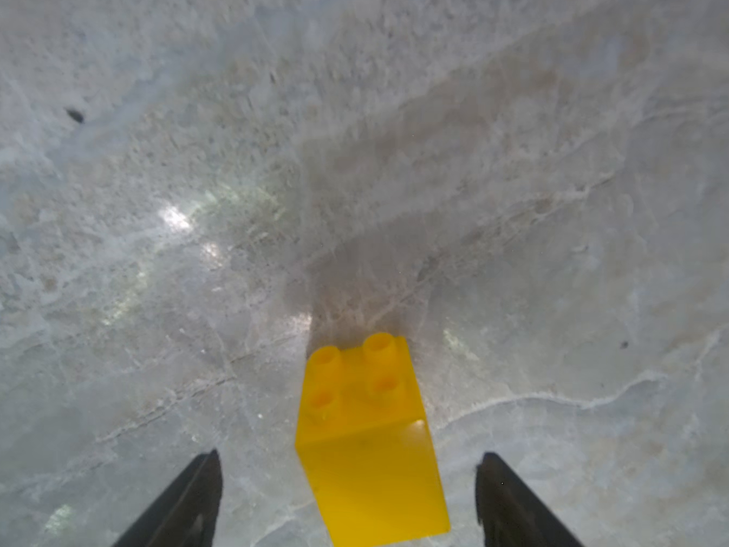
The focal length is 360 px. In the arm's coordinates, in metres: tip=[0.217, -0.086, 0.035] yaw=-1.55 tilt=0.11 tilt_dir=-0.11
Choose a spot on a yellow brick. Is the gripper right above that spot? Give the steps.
Yellow brick: pixel (364, 449)
Spot straight below the gripper: (344, 475)
Error right in the picture ~ 0.004 m
Error up in the picture ~ 0.012 m
Picture right, in the arm's axes = (cos(yaw), sin(yaw)) = (cos(-1.55), sin(-1.55)) = (0.021, -1.000)
Picture up, in the arm's axes = (-sin(yaw), cos(yaw)) = (1.000, 0.021)
Move = error right * picture right + error up * picture up = 0.004 * (0.021, -1.000) + 0.012 * (1.000, 0.021) = (0.012, -0.004) m
New position = tip + move = (0.217, -0.086) + (0.012, -0.004) = (0.229, -0.090) m
Distance to move = sqrt(0.012**2 + (-0.004)**2) = 0.013 m
Lined up (within 0.02 m)? 0.013 < 0.02, so yes
